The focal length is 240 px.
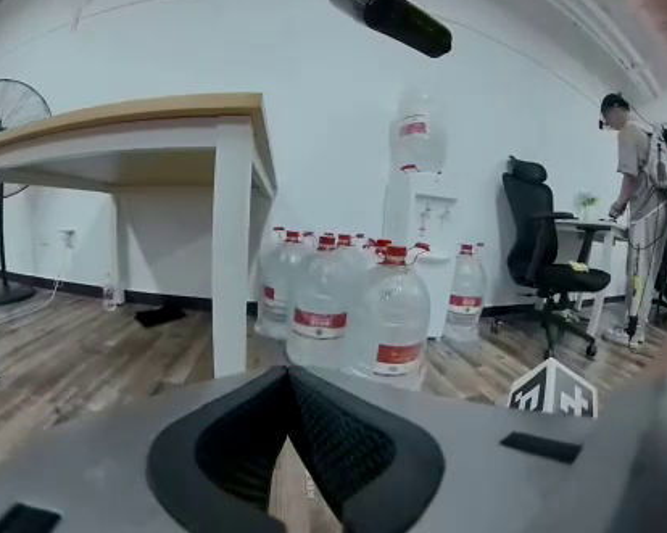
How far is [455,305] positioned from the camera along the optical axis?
1345mm

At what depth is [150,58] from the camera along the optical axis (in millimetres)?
940

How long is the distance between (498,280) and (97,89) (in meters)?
3.106

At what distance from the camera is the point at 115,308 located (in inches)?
42.94

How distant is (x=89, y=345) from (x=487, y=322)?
230.0 cm

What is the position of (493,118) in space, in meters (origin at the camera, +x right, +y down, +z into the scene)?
(1.198, -1.022, 1.485)

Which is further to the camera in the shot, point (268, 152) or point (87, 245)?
point (87, 245)

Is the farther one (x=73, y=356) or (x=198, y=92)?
(x=198, y=92)

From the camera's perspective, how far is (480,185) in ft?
5.065

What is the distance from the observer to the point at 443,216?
121.2 cm

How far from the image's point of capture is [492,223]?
5.299ft

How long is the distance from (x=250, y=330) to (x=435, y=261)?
0.999m

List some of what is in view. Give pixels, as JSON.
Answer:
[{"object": "office chair", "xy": [537, 239]}, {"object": "person", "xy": [637, 200]}]

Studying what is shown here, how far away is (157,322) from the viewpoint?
106.1 cm

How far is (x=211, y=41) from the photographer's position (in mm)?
1012

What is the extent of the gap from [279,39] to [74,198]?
1.663 meters

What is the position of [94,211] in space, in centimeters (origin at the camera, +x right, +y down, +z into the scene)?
(-145.6, -32.3, 104.4)

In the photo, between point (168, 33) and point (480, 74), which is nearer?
point (168, 33)
